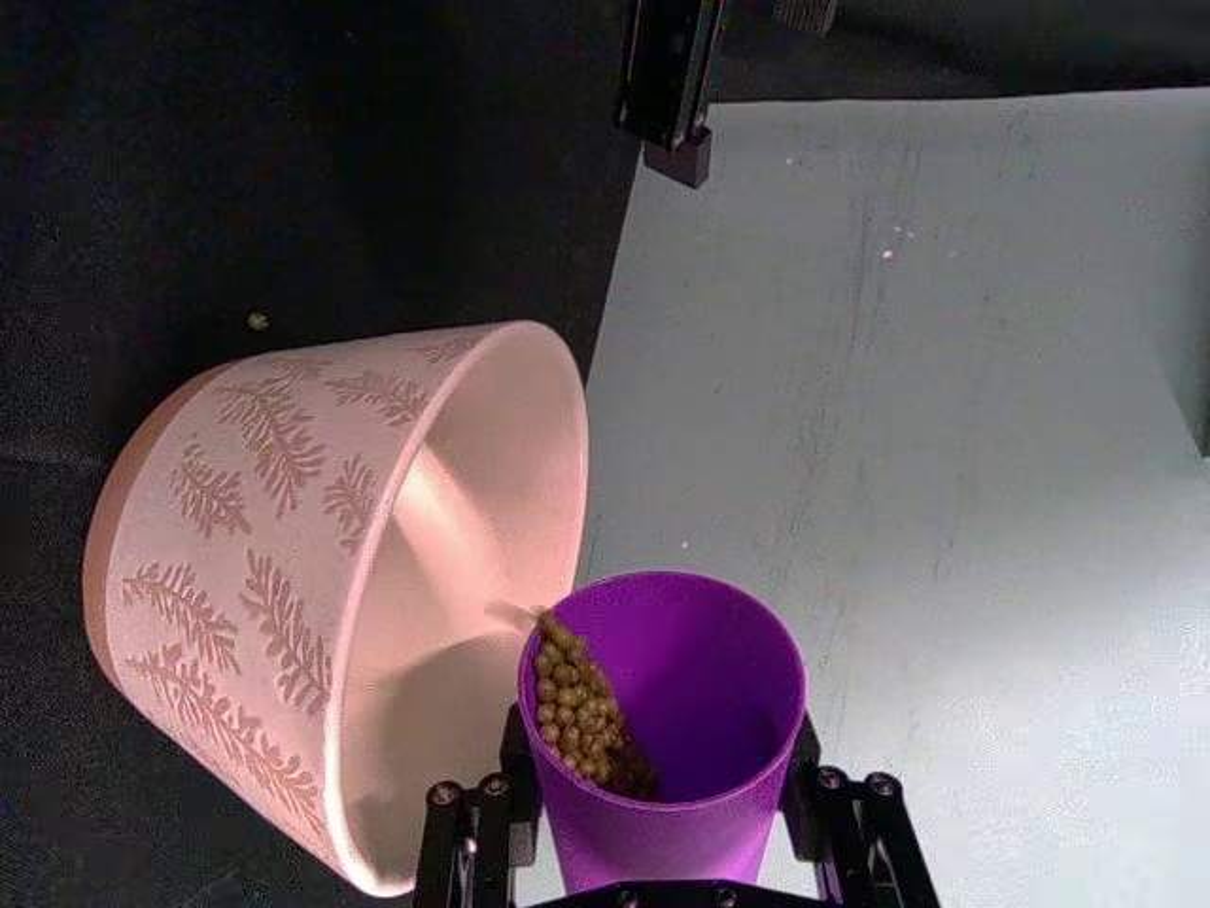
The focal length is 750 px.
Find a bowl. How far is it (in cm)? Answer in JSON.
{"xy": [286, 566], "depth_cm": 12.8}
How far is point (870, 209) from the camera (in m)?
0.745
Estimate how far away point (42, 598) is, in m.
0.153
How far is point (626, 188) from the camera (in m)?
0.472
